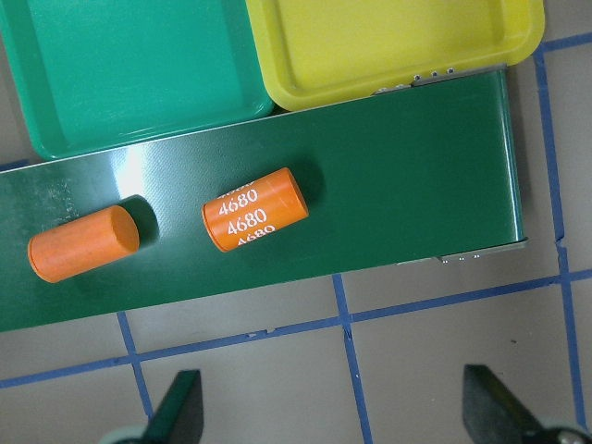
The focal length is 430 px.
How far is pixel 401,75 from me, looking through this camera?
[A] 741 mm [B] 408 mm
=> B
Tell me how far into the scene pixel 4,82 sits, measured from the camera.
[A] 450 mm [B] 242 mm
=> A
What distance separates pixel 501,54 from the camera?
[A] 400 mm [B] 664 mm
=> A
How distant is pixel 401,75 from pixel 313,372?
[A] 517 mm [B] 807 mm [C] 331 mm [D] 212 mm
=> C
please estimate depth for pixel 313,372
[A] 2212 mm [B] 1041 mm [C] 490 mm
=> C
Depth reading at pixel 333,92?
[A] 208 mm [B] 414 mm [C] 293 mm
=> B
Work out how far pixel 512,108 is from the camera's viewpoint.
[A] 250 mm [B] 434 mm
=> B
